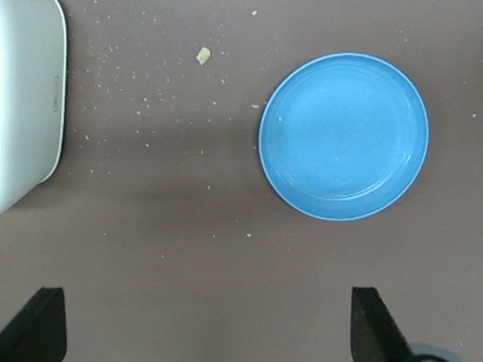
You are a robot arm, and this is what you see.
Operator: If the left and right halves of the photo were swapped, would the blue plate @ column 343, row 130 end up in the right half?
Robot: no
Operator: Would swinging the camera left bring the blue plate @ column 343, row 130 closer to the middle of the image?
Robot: no
